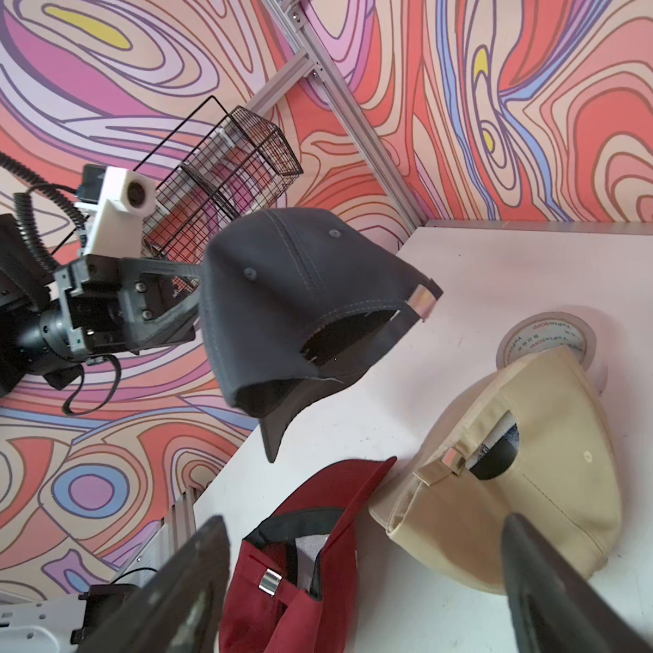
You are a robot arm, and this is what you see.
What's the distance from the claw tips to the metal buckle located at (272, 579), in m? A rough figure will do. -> 0.38 metres from the fingertips.
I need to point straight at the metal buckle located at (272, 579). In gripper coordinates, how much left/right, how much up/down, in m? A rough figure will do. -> It's 0.11 metres left and 0.32 metres down in the gripper's frame.
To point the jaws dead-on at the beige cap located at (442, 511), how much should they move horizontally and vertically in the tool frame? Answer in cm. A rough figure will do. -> The in-plane displacement from the gripper axis to the beige cap located at (442, 511) amounts to 6 centimetres right and 17 centimetres down.
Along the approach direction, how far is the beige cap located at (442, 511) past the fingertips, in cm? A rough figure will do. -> 14 centimetres in the pointing direction.
